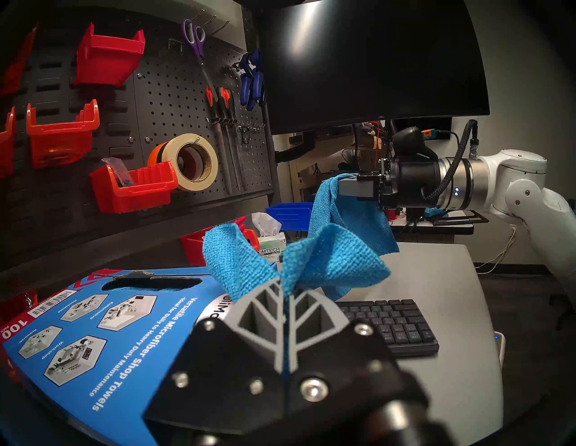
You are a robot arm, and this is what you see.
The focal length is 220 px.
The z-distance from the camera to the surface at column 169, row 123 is 0.493 m.
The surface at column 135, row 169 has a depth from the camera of 0.435 m.
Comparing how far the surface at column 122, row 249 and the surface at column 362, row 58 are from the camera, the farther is the surface at column 362, row 58.
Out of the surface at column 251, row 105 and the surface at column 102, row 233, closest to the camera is the surface at column 102, row 233.
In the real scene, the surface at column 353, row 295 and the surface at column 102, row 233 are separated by 0.526 m, point to point.
